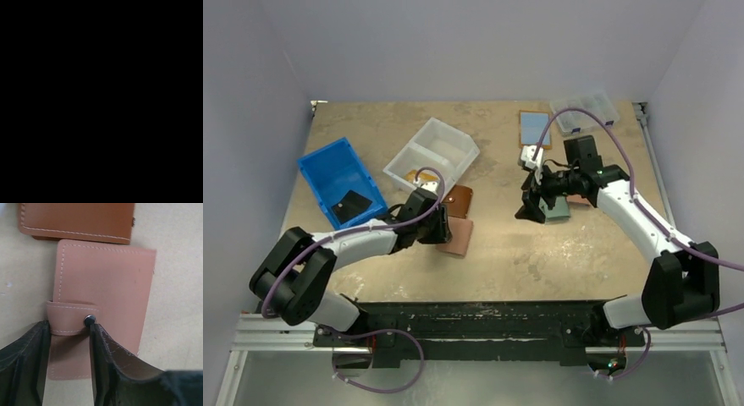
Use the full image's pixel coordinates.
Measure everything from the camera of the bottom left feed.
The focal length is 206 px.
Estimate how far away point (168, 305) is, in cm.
19.4
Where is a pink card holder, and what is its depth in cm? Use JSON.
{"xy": [104, 287], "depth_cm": 14.7}
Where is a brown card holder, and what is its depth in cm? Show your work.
Position in the image: (77, 206)
Endpoints: (18, 206), (133, 211)
Apparent size = √((133 − 18)² + (211 − 206)²) = 115 px
Actual size ≈ 7.6 cm
Distance = focal length × actual size / apparent size = 206 × 7.6 / 115 = 13.6 cm
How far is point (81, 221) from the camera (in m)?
0.128
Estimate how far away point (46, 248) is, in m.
0.143
